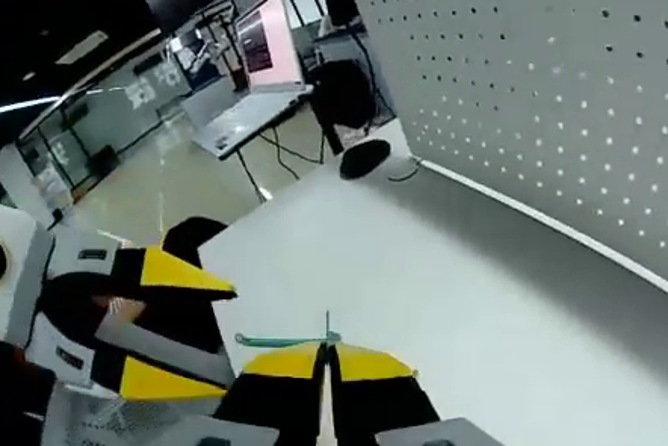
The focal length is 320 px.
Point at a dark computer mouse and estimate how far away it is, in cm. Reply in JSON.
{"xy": [361, 157], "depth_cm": 55.7}
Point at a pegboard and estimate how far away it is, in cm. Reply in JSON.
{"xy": [526, 11], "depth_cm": 18.6}
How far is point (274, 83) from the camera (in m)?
0.787
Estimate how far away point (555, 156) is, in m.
0.244
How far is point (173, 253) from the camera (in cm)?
72.5
